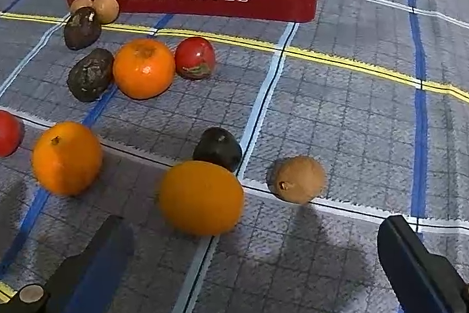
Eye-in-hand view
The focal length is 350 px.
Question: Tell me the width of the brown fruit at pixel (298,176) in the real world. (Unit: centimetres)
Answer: Best guess: 2.6 cm.

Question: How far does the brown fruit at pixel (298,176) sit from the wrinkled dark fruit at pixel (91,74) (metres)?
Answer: The distance is about 0.142 m.

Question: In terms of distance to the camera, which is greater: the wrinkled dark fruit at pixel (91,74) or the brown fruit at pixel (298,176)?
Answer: It would be the wrinkled dark fruit.

